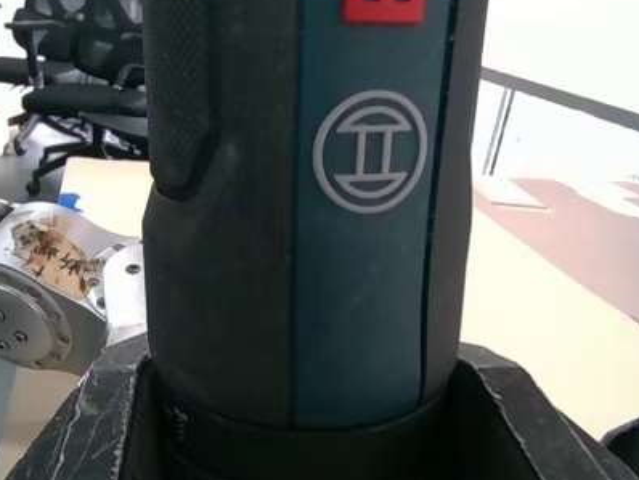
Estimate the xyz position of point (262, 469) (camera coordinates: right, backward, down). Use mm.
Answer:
(-6, -69, 25)

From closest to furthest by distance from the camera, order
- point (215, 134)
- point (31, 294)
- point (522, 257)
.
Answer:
point (215, 134) < point (31, 294) < point (522, 257)

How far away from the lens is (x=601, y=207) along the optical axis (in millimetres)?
683

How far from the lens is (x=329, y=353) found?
0.212 ft

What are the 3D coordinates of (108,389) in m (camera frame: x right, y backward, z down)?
(-0.025, -0.071, 0.017)

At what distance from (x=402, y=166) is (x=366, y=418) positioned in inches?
1.06

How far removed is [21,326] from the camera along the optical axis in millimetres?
231

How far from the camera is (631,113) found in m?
1.090

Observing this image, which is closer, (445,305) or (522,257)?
(445,305)

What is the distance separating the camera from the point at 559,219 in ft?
2.078

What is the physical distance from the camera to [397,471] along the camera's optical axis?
2.92 inches

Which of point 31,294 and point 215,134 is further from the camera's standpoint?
point 31,294

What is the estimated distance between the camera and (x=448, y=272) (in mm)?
70

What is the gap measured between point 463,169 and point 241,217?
0.078 feet

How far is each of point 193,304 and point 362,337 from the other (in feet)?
0.058

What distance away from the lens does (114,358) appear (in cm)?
7.9

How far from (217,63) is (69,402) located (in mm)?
41

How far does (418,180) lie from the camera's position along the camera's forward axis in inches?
2.54

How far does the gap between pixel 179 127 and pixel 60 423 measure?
3.4 centimetres

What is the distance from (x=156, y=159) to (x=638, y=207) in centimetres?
72.1

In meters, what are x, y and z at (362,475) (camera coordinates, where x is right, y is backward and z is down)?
(0.005, -0.071, 0.027)

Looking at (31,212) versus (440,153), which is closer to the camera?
(440,153)

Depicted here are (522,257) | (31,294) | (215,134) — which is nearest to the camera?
(215,134)
